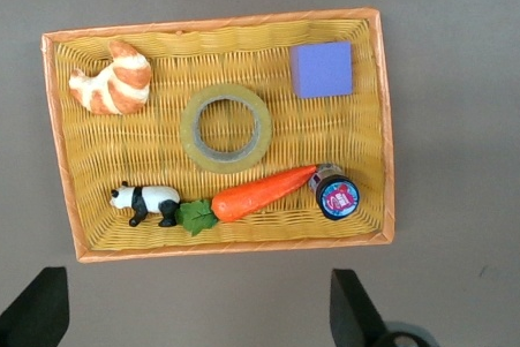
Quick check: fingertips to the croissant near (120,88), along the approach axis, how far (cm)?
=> 38.0 cm
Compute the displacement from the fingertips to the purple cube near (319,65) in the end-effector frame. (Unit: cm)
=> Right by 11.7 cm, up by 10.3 cm, forward by 36.4 cm
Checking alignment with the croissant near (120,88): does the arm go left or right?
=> Left
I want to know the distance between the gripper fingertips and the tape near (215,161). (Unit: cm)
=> 38.6 cm
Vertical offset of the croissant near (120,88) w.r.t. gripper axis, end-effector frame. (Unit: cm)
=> Up by 7.6 cm
